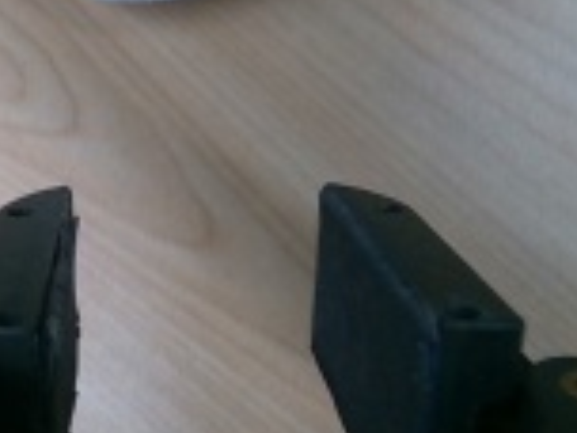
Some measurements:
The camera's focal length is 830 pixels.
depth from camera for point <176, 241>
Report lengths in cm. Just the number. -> 16.8
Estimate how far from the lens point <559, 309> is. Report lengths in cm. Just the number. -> 17.2
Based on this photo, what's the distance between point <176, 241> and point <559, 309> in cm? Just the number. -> 7.5
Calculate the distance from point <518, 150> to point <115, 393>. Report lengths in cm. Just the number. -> 9.3
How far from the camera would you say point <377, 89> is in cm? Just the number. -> 17.1
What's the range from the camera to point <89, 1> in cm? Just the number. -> 16.9
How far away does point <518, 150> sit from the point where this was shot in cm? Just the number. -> 17.2
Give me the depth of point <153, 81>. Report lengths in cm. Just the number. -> 16.9
